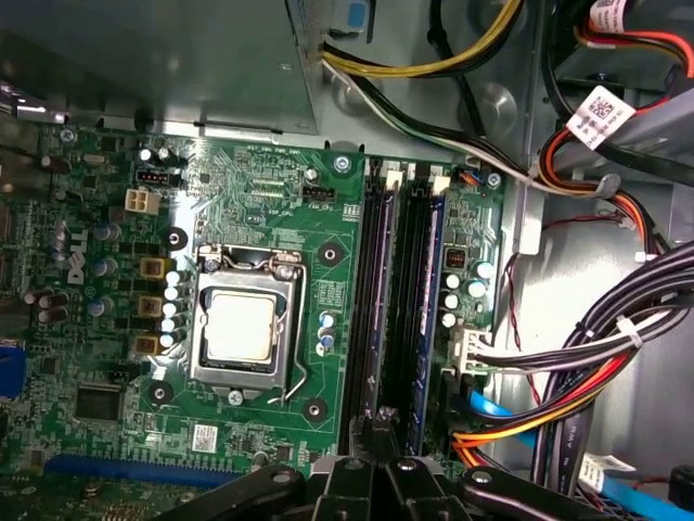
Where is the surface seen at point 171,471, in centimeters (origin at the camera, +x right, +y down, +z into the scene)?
(-8.3, 9.8, 20.4)

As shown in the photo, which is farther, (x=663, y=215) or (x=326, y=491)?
(x=663, y=215)

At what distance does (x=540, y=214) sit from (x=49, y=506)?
25.0 centimetres

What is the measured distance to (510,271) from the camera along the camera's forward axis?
215 millimetres

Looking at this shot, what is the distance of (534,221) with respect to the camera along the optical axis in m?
0.211

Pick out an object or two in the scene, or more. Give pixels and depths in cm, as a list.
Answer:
- processor [242,325]: 20.2 cm
- slot rails [397,294]: 20.0 cm

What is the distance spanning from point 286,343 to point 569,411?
0.395 feet

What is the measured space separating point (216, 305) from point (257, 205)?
2.01 inches

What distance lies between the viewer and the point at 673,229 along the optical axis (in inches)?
6.37

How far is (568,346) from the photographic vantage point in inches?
6.48

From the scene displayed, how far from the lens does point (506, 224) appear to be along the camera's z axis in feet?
0.702

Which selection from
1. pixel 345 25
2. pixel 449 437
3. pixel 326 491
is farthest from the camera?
pixel 345 25

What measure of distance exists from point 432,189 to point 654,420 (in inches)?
6.90

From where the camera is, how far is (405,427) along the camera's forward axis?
187 millimetres

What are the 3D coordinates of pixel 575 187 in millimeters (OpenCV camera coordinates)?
(99, -34, 184)

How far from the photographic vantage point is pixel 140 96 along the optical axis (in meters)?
0.183

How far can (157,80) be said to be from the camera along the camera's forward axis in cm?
16.4

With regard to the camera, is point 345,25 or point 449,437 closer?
point 449,437
